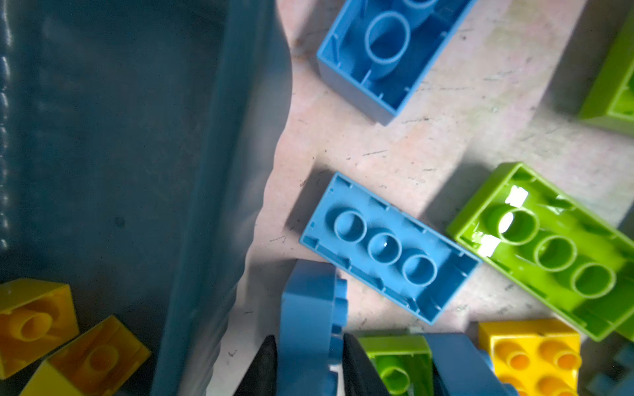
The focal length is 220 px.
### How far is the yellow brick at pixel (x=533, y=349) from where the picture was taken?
9.1 centimeters

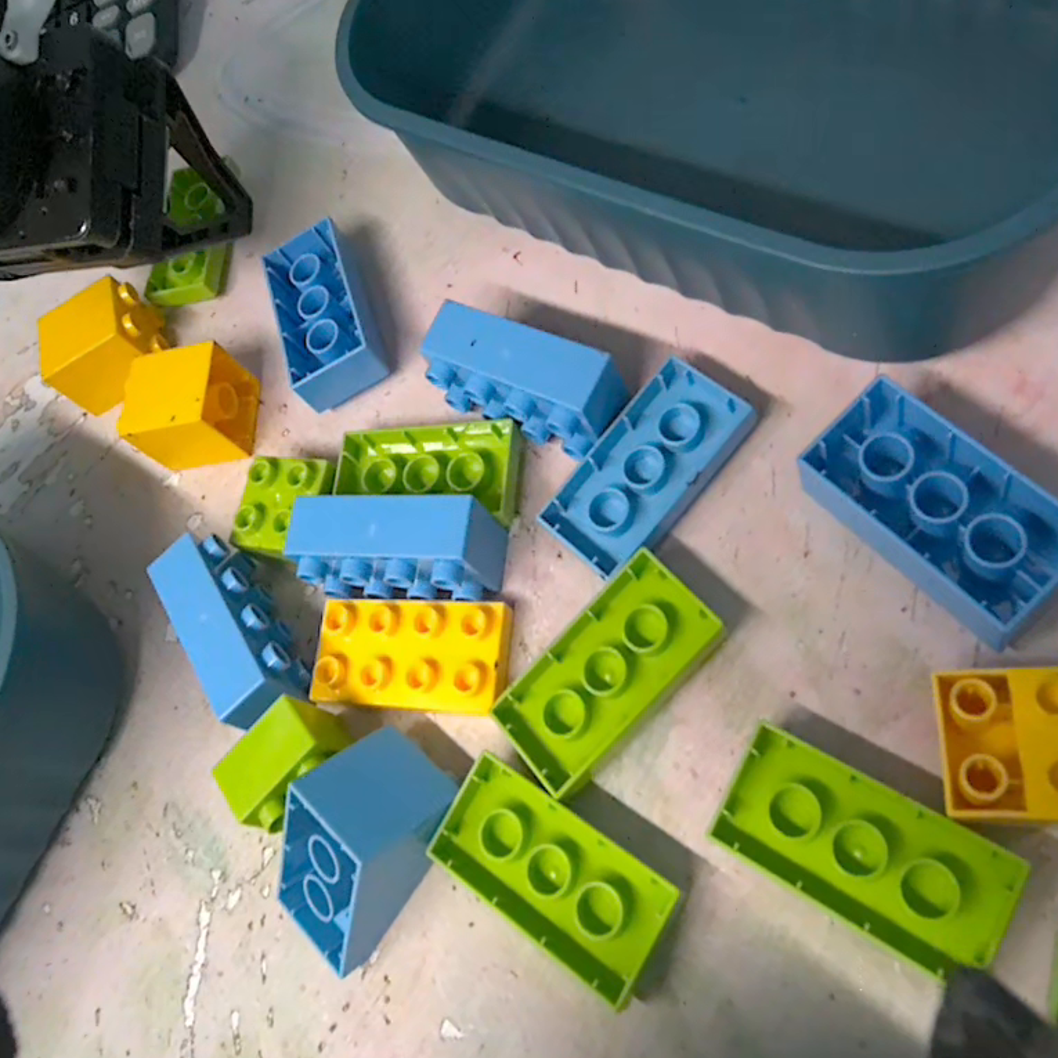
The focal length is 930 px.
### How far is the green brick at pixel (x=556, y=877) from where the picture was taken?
25.1 centimeters

